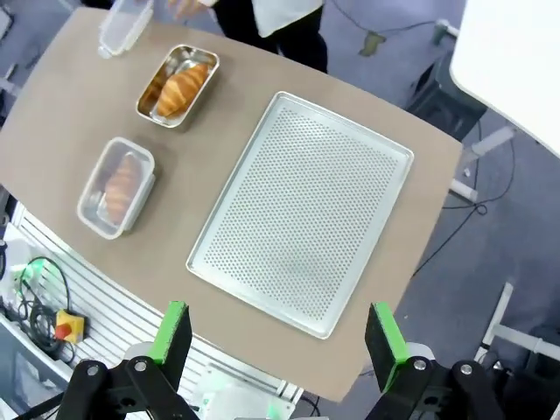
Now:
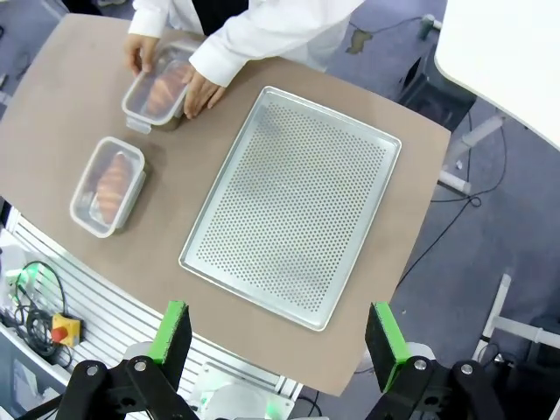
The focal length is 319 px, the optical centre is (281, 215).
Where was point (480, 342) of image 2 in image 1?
[480, 349]
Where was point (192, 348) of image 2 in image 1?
[194, 349]
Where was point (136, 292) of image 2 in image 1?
[142, 294]
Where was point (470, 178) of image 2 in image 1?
[477, 185]
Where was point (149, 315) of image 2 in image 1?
[154, 315]
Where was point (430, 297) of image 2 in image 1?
[432, 303]
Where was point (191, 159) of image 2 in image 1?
[201, 163]
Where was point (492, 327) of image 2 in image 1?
[492, 335]
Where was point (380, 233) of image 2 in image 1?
[388, 244]
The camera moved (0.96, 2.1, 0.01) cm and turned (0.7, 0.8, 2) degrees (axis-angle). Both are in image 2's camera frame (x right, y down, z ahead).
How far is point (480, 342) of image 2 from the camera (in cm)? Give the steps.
Match in image 1: (480, 349)
Lens distortion: too large to triangulate
Depth by eye: about 135.0 cm
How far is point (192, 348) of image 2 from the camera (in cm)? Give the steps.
Match in image 1: (194, 349)
Lens distortion: too large to triangulate
Depth by eye: about 71.4 cm
